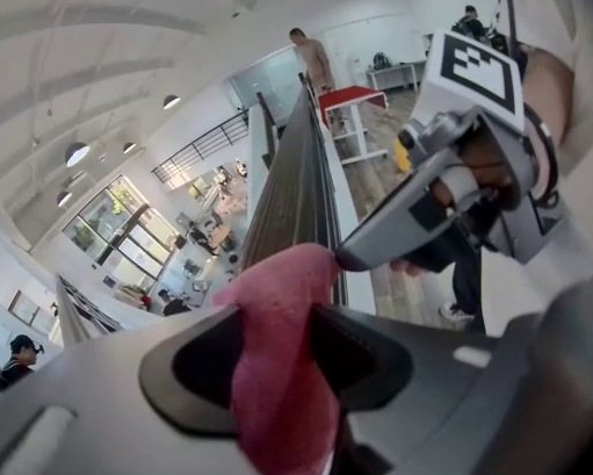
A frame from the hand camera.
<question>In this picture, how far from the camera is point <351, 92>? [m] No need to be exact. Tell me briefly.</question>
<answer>Close to 1.5 m.</answer>
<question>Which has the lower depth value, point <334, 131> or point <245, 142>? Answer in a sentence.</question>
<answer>Point <334, 131> is the nearer one.</answer>
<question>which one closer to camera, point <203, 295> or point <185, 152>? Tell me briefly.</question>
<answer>Point <203, 295>, it seems.</answer>
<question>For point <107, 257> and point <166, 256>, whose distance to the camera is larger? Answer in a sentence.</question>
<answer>My answer is point <166, 256>.</answer>
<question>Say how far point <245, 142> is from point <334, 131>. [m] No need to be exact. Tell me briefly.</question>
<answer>Approximately 3.3 m.</answer>
